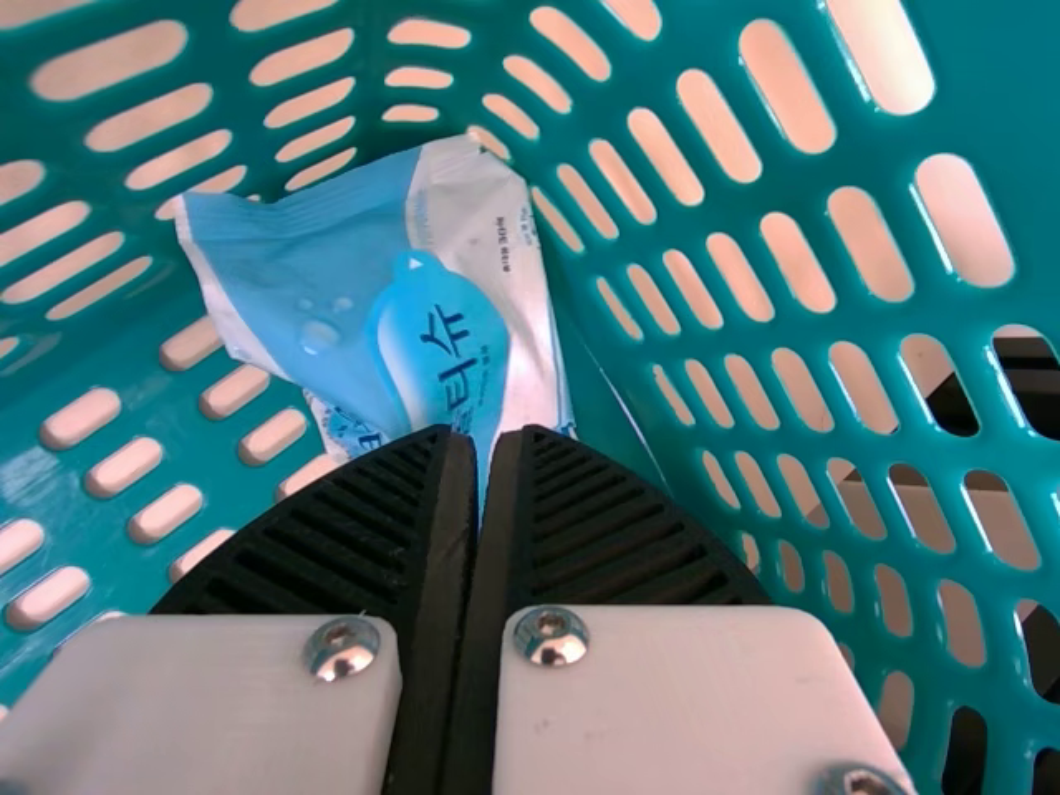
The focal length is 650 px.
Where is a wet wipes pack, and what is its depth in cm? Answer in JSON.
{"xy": [385, 289], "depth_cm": 16.0}
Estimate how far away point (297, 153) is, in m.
0.16
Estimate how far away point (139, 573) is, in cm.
18.9
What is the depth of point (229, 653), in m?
0.07
